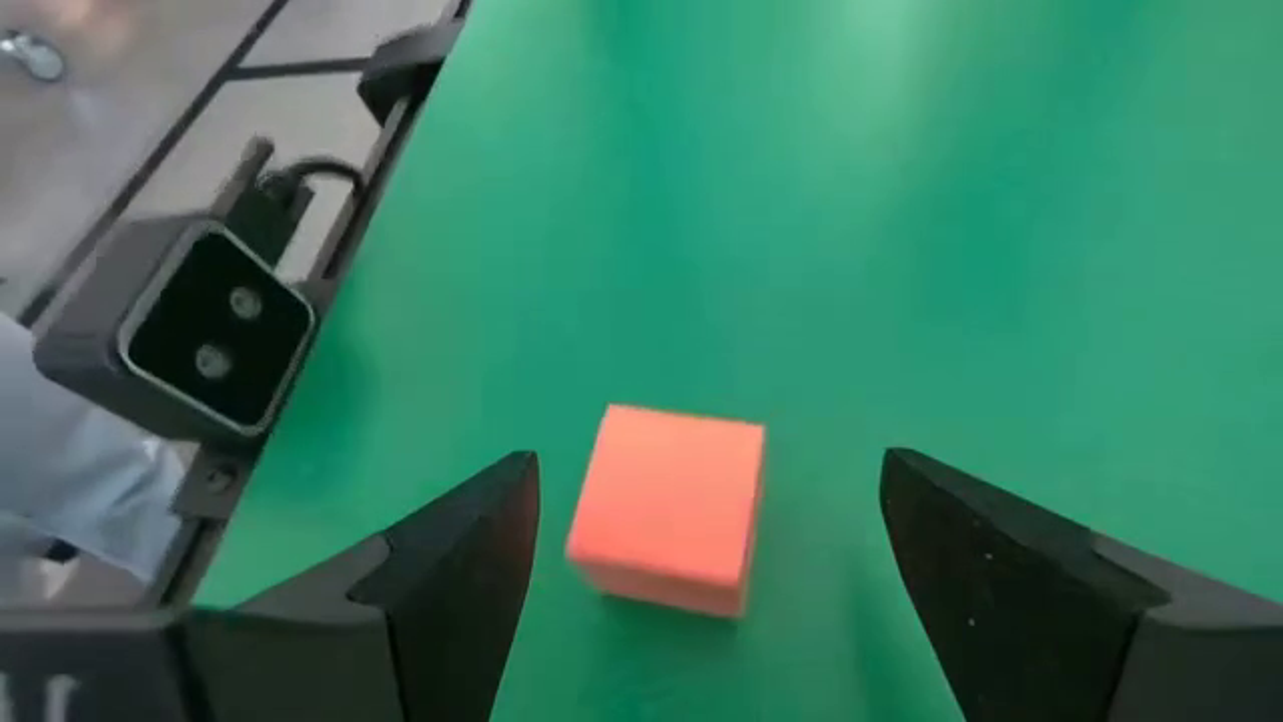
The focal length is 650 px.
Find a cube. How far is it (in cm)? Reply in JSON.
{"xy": [666, 508], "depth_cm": 12.6}
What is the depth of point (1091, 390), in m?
0.15
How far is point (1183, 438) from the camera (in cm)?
13.8
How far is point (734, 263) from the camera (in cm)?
18.8
